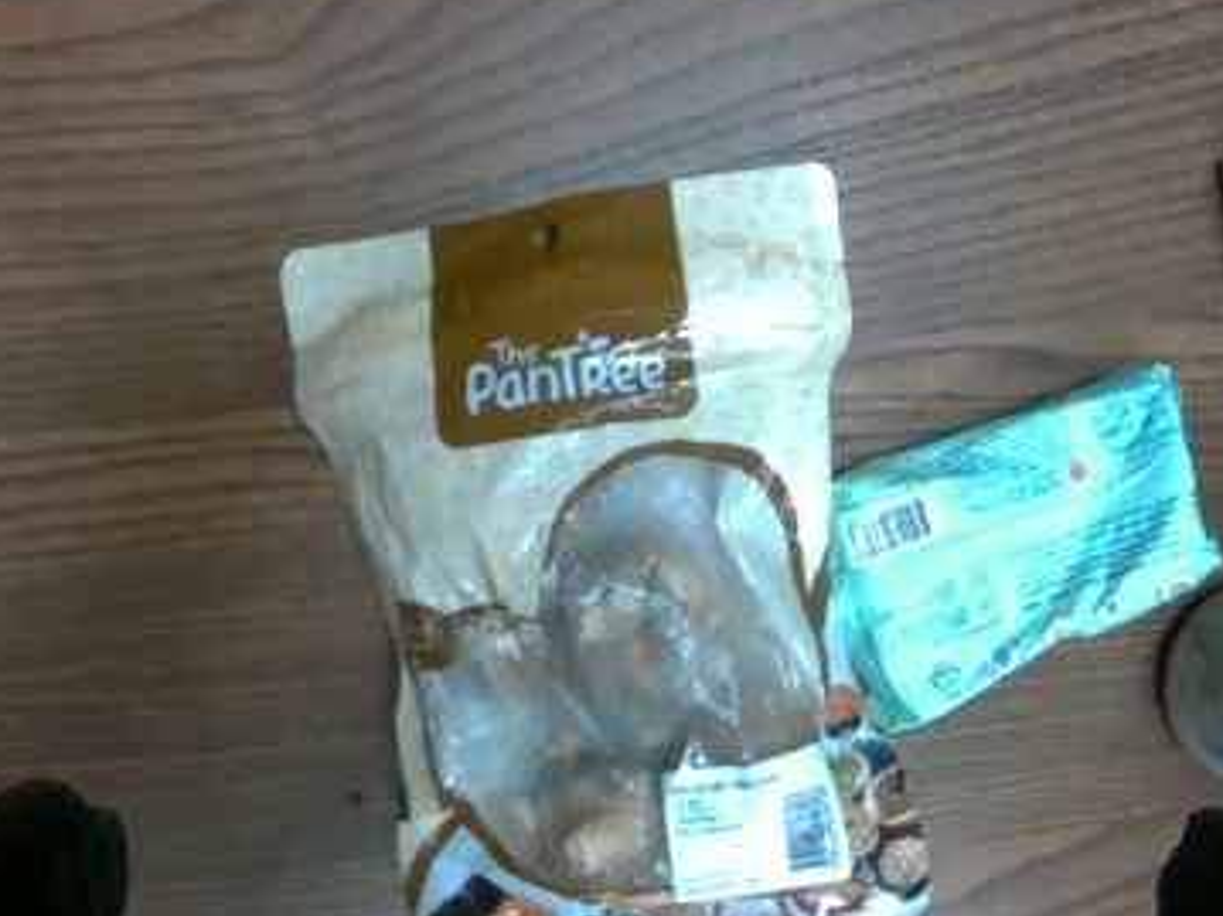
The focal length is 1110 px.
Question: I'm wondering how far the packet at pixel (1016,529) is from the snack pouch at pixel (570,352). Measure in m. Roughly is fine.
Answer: 0.14 m

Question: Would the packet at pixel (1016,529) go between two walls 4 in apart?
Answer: Yes

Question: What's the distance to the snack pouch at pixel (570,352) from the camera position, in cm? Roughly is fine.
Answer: 29 cm

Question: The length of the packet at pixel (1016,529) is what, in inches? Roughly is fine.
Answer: 4 in

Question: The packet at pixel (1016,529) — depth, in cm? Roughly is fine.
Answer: 32 cm

